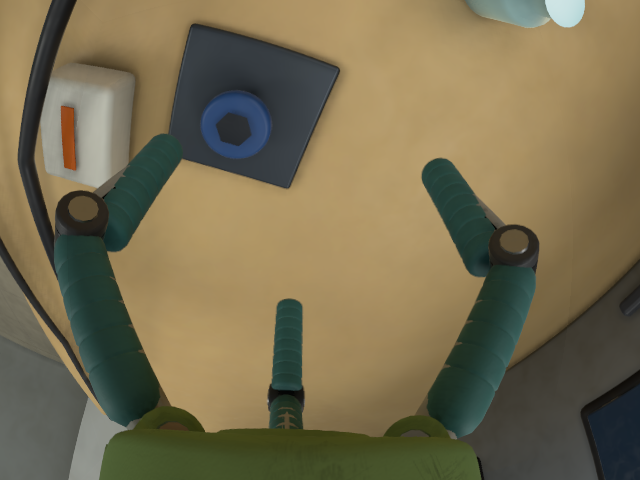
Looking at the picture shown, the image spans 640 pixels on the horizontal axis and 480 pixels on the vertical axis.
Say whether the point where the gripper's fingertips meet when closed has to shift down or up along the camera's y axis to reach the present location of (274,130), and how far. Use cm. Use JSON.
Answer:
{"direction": "up", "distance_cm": 8.3}

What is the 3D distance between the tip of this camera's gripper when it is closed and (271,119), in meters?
0.129

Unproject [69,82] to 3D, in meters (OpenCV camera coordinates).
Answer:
(-0.192, -0.121, 0.173)

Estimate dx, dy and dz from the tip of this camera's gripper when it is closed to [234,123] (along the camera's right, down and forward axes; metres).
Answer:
(-0.052, -0.074, 0.084)

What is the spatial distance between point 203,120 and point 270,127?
50 mm

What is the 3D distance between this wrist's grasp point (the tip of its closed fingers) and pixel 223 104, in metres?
0.130

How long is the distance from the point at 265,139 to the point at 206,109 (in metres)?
0.049

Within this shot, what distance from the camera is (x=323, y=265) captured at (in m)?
0.381

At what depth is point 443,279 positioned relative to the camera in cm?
40.7

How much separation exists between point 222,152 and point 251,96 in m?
0.050

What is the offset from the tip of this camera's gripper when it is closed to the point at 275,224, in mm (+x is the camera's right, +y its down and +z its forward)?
(-38, -8, 207)

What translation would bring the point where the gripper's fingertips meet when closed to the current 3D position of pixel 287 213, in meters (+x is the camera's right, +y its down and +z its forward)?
(-0.024, -0.018, 0.198)

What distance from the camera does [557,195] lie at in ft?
1.026

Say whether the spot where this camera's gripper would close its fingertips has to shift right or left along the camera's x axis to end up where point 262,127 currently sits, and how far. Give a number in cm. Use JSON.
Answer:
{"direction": "left", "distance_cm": 3.2}

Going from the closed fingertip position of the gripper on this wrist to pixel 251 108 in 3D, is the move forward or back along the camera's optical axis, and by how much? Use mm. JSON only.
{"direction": "forward", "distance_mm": 80}

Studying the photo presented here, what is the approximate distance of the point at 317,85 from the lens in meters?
0.232

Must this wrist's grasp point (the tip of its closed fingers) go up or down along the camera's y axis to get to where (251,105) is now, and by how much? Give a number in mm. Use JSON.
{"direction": "up", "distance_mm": 85}

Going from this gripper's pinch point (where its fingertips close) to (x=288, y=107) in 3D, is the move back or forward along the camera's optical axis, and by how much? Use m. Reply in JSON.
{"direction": "forward", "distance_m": 0.114}

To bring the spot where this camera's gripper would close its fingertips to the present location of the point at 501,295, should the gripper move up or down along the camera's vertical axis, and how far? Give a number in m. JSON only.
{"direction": "down", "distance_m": 0.021}

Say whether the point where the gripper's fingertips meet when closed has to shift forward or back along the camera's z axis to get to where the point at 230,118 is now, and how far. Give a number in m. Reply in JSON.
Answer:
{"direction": "forward", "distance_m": 0.082}
